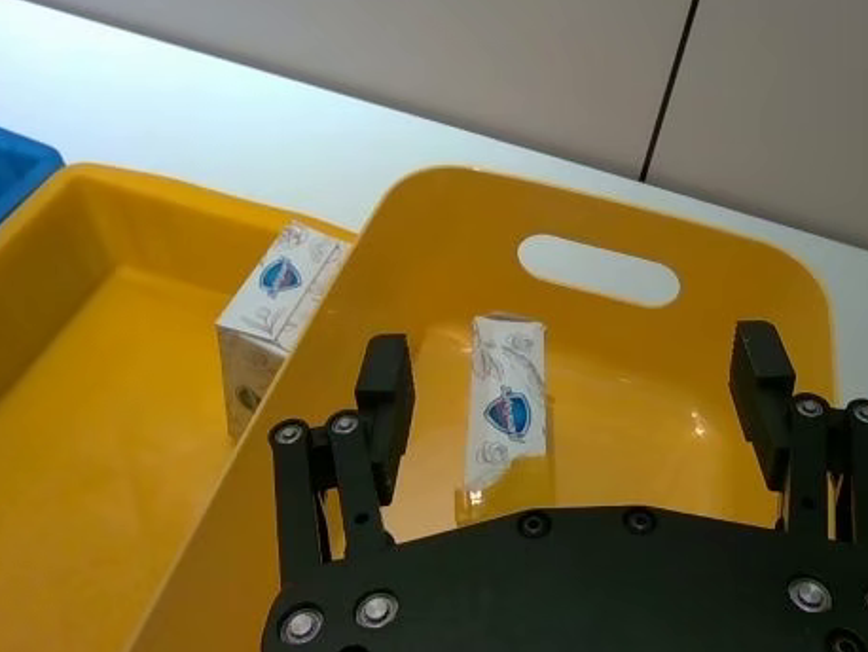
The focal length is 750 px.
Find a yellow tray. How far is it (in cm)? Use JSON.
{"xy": [82, 450], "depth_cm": 34.4}
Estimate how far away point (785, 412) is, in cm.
15.7
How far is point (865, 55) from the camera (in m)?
0.429
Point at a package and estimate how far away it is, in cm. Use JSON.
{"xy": [264, 321], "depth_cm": 28.5}
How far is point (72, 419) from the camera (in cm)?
35.2
